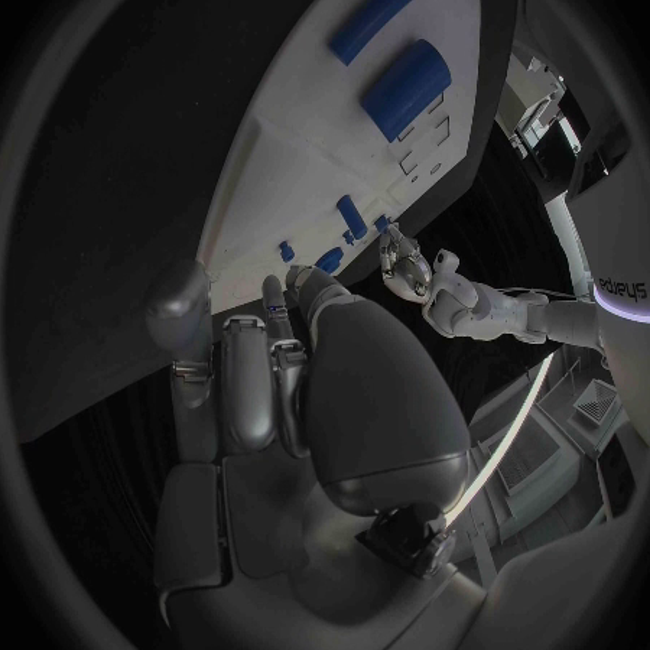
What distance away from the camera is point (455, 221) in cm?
109.1

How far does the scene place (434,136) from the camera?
14.6cm

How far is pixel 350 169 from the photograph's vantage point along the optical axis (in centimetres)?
16.7

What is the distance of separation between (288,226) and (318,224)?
1.69 inches

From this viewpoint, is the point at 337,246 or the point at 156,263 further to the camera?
the point at 337,246

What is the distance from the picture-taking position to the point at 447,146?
0.683ft

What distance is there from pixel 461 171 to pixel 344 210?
41.4 cm

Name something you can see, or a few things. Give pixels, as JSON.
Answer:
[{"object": "thick blue cylinder", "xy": [406, 88]}]

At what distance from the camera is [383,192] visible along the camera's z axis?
0.804 ft

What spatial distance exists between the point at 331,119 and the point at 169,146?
10.4 cm

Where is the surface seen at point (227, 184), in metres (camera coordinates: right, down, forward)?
(-0.061, -0.070, 0.100)

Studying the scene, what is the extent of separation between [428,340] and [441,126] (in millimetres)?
1122

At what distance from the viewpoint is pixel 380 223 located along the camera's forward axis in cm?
30.2

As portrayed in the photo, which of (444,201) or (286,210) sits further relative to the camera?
(444,201)

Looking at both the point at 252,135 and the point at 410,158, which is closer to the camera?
the point at 252,135

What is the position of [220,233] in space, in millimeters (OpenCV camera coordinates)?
(-73, -51, 118)

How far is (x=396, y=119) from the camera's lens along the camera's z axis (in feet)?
0.310

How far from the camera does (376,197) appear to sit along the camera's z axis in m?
0.244
